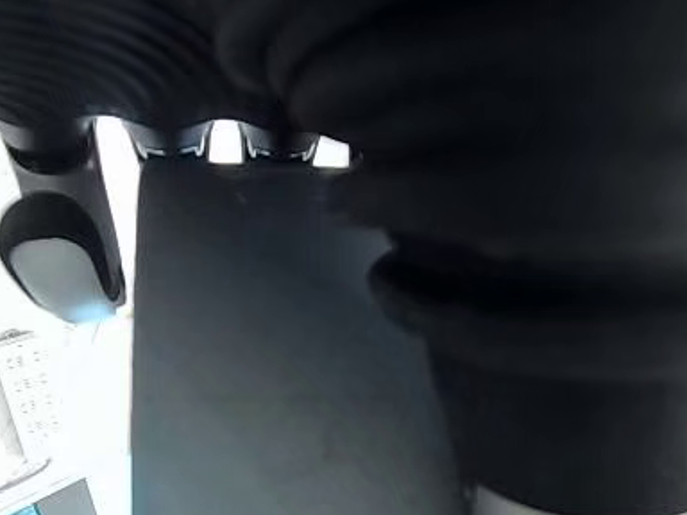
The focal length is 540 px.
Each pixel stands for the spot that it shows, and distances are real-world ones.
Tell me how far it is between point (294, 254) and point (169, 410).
~3.1 centimetres
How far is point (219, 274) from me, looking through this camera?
I'd estimate 8.3 centimetres.
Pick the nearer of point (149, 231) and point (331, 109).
The closer one is point (331, 109).
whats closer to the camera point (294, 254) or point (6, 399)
Point (294, 254) is in front.
